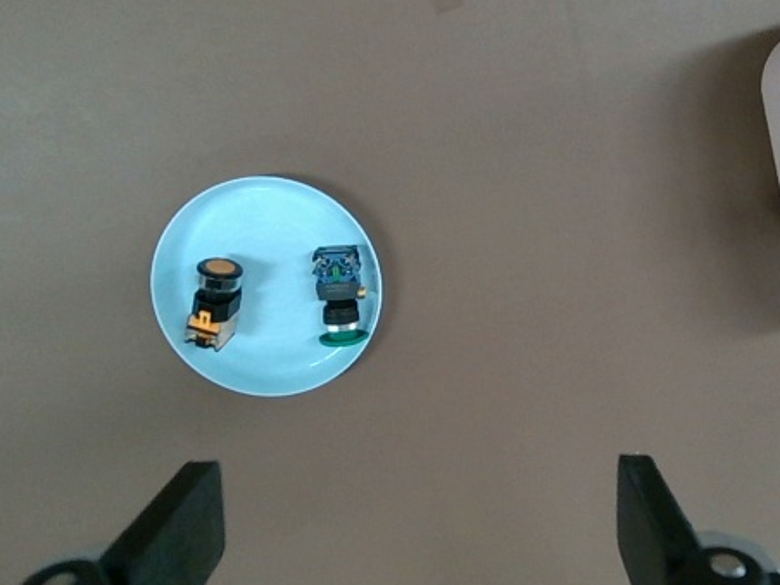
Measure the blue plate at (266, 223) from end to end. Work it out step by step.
Actual span: about 18.4 cm
Endpoints: (150, 286), (382, 286)
Span in pixels = 382 - 150 = 232 px
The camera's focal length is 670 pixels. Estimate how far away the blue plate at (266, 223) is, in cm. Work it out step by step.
Distance = focal length * actual span / span in pixels = 670 * 18.4 / 232 = 53.1 cm
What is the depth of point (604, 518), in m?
0.607
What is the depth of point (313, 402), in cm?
57.5
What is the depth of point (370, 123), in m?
0.534
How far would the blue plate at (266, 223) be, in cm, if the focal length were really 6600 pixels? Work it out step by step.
Distance = focal length * actual span / span in pixels = 6600 * 18.4 / 232 = 523.4 cm
